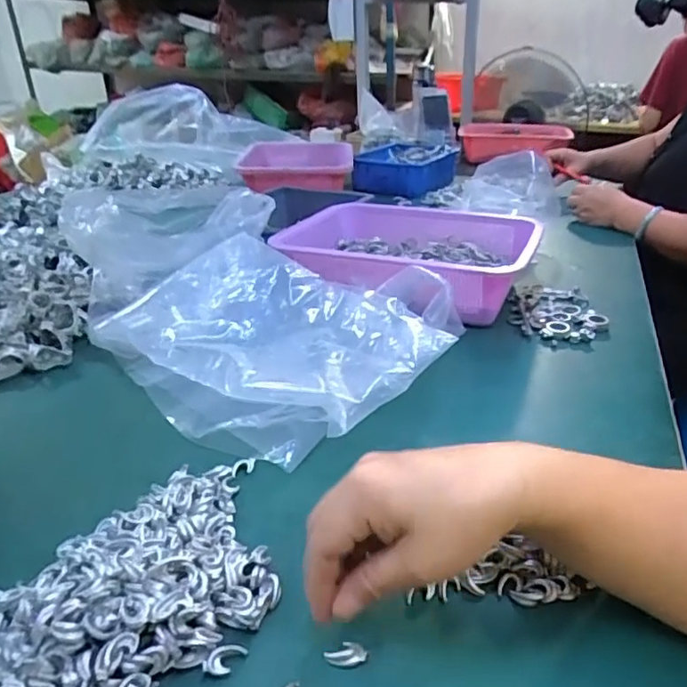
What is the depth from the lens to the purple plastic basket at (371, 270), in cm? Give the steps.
Edge pixels: (267, 240), (527, 267)
True span across the line of sight ~ 32.9 cm
Span in the image = sqrt((527 - 267)**2 + (267 - 240)**2) = 261 px
Focal length ~ 560 px
Distance from the camera = focal length * true span / span in the image = 560 * 32.9 / 261 = 70.6 cm
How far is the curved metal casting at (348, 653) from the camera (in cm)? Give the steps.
Edge pixels: (329, 664), (364, 647)
True span across the line of sight ~ 2.0 cm
Span in the image = sqrt((364 - 329)**2 + (664 - 647)**2) = 39 px
Distance from the camera = focal length * true span / span in the image = 560 * 2.0 / 39 = 28.7 cm
